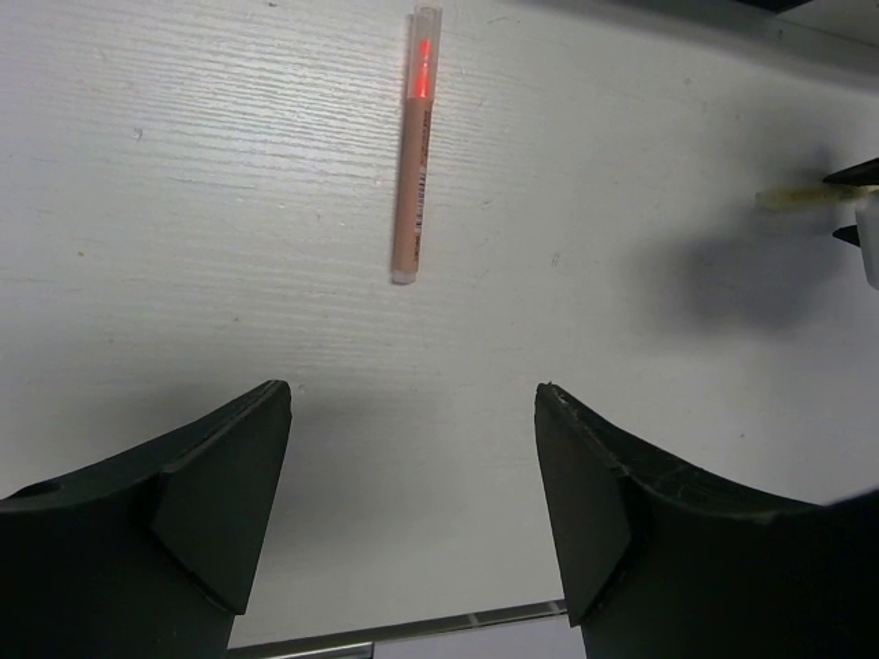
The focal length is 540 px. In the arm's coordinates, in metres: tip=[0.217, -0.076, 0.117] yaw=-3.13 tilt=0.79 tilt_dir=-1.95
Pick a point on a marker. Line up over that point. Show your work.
Marker: at (414, 212)
Spot straight below the gripper: (334, 334)
Gap right in the image ≈ 0.036 m
Gap up in the image ≈ 0.056 m
Image right, in the arm's axes = (cos(yaw), sin(yaw)) = (cos(-3.13), sin(-3.13)) = (-1.000, -0.012)
Image up, in the arm's axes = (-sin(yaw), cos(yaw)) = (0.012, -1.000)
Move = gap right · image right + gap up · image up = 0.036 · (-1.000, -0.012) + 0.056 · (0.012, -1.000) = (-0.035, -0.056) m
Goal = tip + move = (0.217, -0.076) + (-0.035, -0.056) = (0.182, -0.132) m
Distance to move = √((-0.035)² + (-0.056)²) = 0.066 m
Lined up to begin with (within 0.02 m)? 0.066 ≥ 0.02, so no
